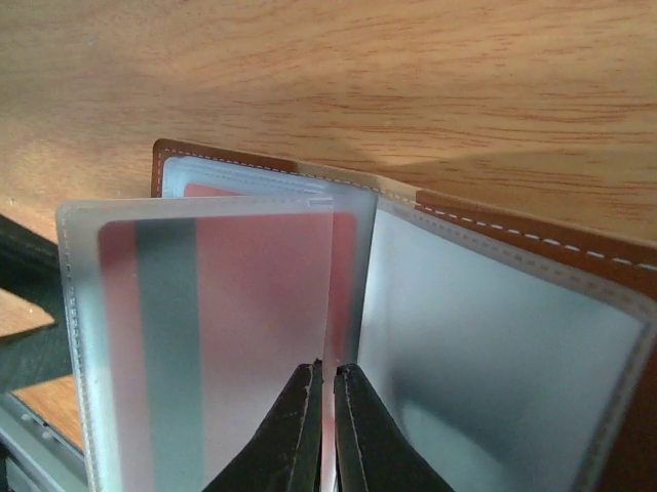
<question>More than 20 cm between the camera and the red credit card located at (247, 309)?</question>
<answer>no</answer>
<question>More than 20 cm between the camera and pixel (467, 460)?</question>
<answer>no</answer>
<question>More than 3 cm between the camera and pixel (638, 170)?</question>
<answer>yes</answer>
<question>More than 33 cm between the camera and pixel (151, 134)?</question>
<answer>no</answer>
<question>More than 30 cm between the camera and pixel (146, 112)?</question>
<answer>no</answer>
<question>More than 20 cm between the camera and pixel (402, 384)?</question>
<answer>no</answer>
